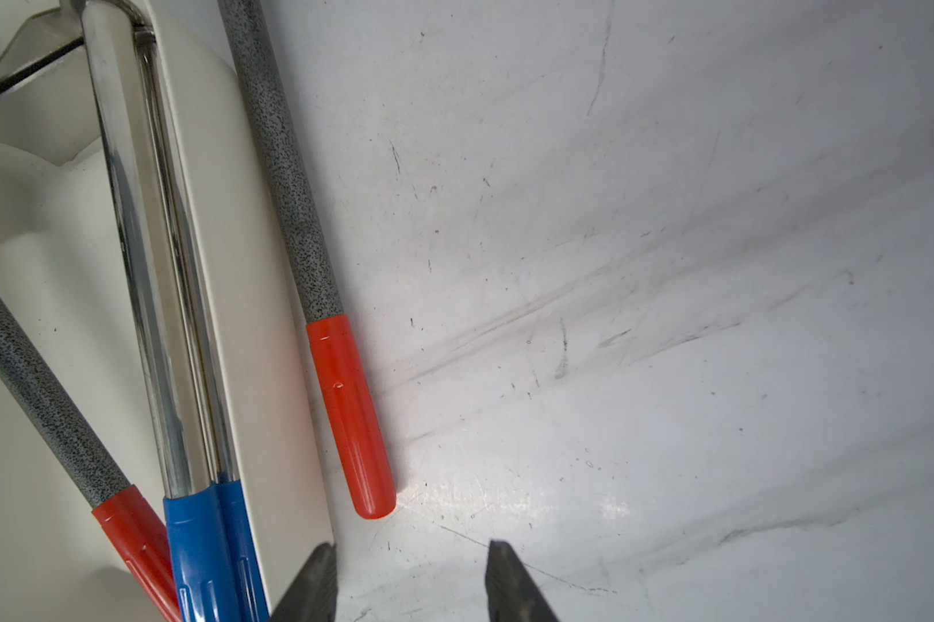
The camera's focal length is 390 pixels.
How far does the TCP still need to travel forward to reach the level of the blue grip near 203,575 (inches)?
Estimated 2.6 inches.
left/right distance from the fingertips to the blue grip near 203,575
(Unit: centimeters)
Estimate: 10.9 centimeters left.
